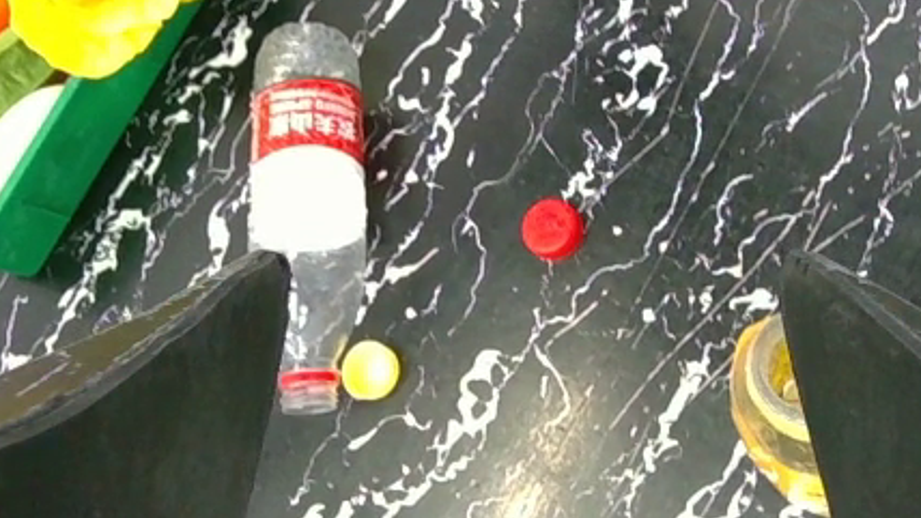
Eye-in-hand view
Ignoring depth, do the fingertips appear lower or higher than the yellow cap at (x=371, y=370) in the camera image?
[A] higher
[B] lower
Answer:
A
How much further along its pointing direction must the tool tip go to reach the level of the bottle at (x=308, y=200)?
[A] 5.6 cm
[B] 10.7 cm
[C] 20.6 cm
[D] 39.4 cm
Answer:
C
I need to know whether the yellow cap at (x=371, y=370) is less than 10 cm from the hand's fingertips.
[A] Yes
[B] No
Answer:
B
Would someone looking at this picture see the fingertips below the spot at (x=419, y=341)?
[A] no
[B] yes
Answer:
A
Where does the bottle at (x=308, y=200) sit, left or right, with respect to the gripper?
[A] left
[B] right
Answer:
A
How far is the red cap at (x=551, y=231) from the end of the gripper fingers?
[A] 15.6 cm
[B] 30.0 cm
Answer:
B
